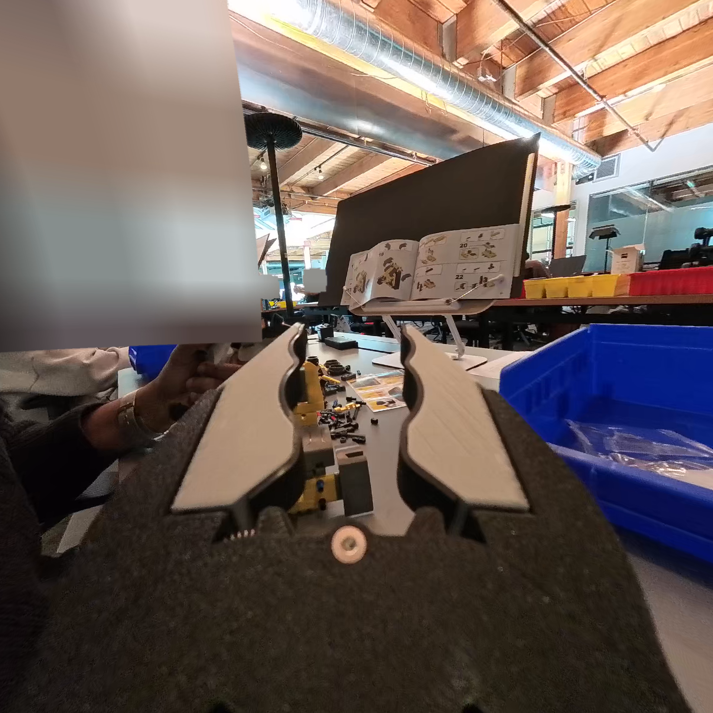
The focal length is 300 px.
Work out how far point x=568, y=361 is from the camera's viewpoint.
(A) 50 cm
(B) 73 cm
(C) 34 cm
(C)
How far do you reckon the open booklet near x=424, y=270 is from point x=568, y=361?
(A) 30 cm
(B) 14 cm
(A)
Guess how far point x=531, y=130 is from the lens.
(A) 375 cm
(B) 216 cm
(A)
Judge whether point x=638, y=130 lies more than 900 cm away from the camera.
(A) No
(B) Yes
(A)
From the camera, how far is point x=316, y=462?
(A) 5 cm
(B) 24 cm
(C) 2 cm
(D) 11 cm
(B)
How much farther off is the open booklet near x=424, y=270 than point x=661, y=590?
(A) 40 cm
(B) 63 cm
(A)
